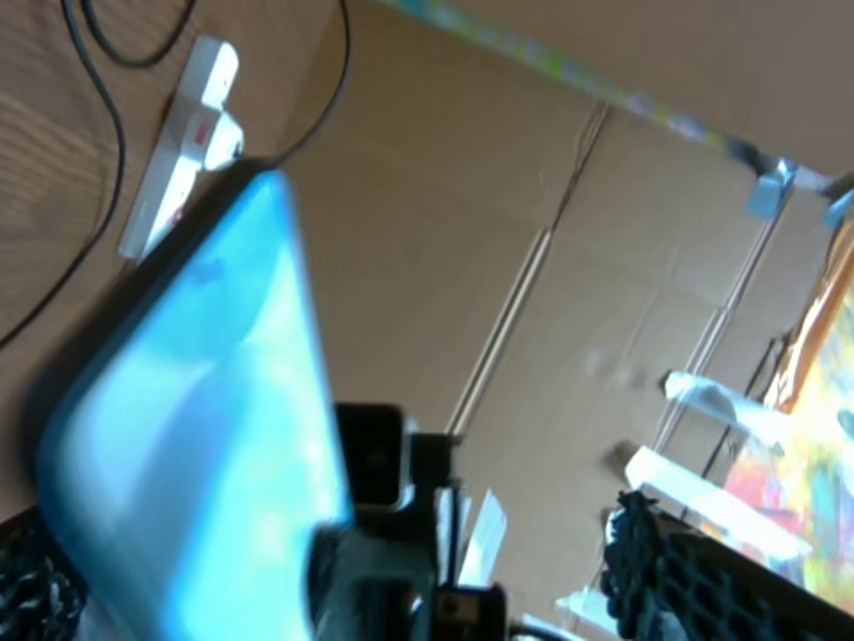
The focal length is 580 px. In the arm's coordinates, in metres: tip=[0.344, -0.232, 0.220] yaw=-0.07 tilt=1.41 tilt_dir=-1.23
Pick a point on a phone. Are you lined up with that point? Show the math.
Phone: pixel (185, 451)
Spot straight below the gripper: (234, 476)
Gap right in the image: about 0.006 m (as if seen from straight overhead; perspective puts the point's pixel left of the landing spot)
Gap up in the image: about 0.014 m
Image right, in the arm's axes = (cos(yaw), sin(yaw)) = (cos(-0.07), sin(-0.07)) = (0.998, -0.070)
Image up, in the arm's axes = (-sin(yaw), cos(yaw)) = (0.070, 0.998)
Move = gap right * image right + gap up * image up = 0.006 * (0.998, -0.070) + 0.014 * (0.070, 0.998) = (0.007, 0.014) m
New position = tip + move = (0.344, -0.232) + (0.007, 0.014) = (0.351, -0.218) m
Distance to move = sqrt(0.007^2 + 0.014^2) = 0.016 m
Lined up (within 0.02 m)? 0.016 < 0.02, so yes
